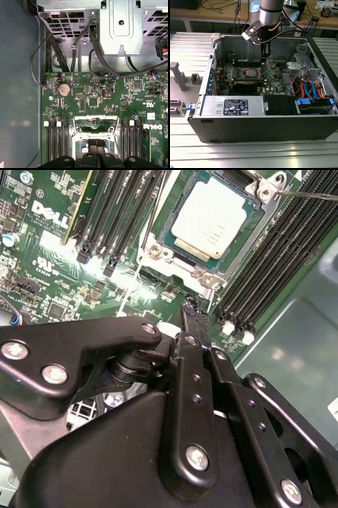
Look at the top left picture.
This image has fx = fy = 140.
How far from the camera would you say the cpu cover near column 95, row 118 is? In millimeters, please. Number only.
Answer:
233
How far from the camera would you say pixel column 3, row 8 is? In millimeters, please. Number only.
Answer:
139
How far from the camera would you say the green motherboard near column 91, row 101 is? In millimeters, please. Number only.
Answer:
235
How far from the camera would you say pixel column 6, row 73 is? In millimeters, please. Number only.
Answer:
143
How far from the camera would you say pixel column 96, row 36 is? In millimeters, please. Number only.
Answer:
172
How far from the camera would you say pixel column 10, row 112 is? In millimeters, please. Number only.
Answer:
149
